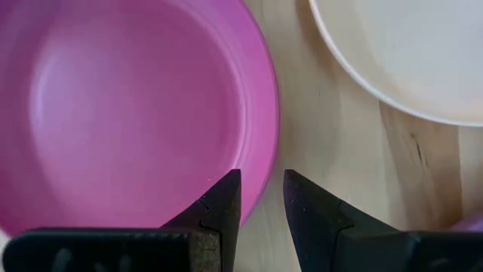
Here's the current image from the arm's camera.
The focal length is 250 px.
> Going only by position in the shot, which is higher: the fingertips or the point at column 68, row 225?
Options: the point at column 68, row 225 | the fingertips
the fingertips
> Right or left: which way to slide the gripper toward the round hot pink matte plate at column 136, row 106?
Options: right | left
left
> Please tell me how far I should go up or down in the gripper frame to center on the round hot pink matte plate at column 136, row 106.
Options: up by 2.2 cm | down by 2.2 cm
up by 2.2 cm
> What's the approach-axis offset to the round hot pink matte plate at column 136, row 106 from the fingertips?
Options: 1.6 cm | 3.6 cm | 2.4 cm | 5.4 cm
5.4 cm
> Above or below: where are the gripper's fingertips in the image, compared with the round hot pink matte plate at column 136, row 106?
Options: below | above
below
